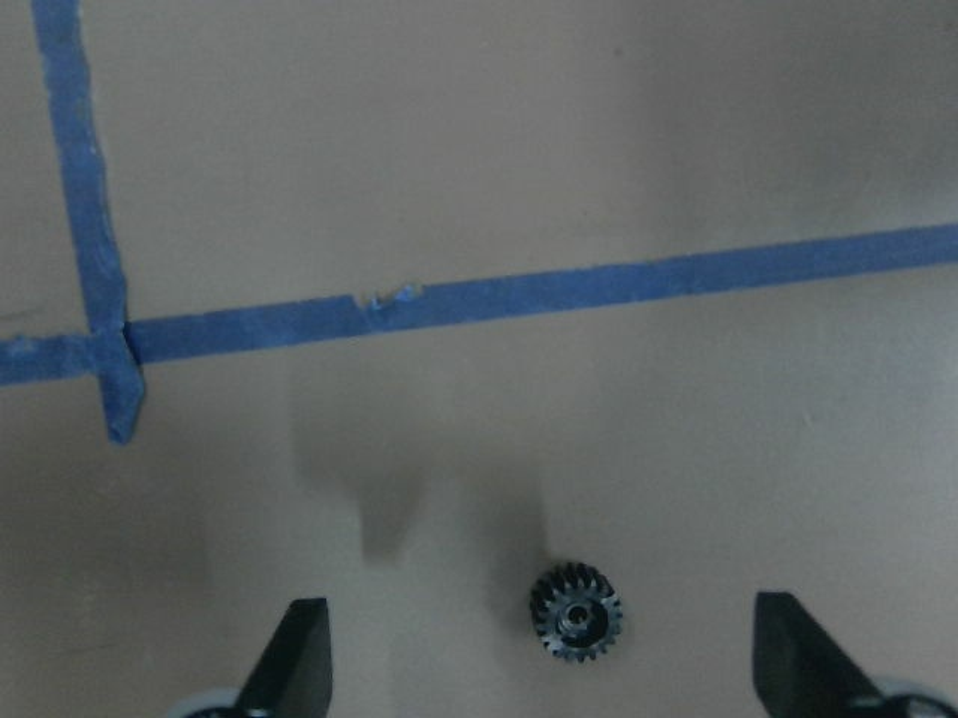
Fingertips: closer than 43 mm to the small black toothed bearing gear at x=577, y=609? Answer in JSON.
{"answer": true}
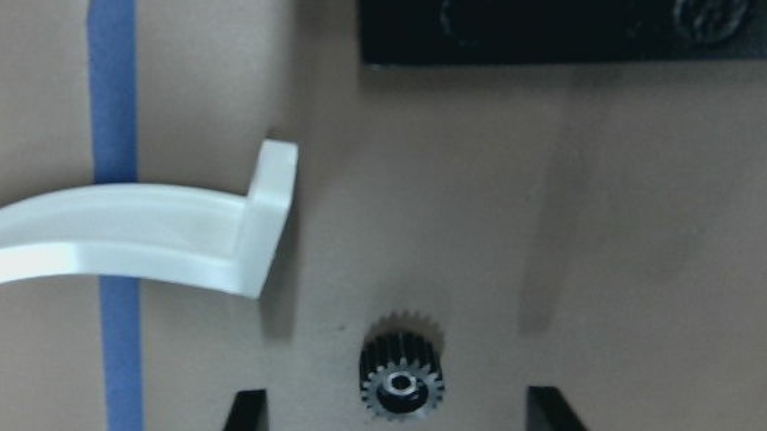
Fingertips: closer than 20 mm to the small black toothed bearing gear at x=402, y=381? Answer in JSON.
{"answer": true}
